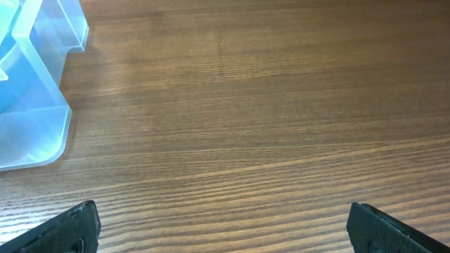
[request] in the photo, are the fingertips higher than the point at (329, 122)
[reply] no
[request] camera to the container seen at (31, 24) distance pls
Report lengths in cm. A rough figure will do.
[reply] 23
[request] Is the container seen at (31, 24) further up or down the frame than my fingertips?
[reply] up
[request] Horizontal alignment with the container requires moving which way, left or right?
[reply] left
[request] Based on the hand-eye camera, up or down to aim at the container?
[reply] up
